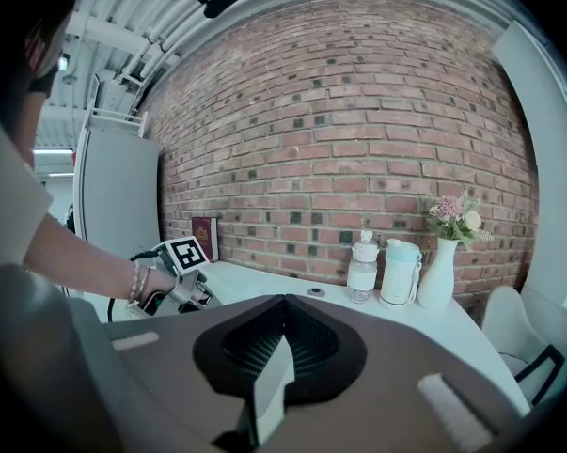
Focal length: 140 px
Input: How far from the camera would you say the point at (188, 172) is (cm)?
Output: 70.3 cm.
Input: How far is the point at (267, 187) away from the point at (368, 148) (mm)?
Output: 375 mm.
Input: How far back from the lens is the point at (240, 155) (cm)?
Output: 55.5 cm.
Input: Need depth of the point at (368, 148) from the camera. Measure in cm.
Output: 37.5 cm.
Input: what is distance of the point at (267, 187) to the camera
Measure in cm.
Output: 52.7 cm.
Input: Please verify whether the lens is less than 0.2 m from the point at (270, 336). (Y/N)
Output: Y.
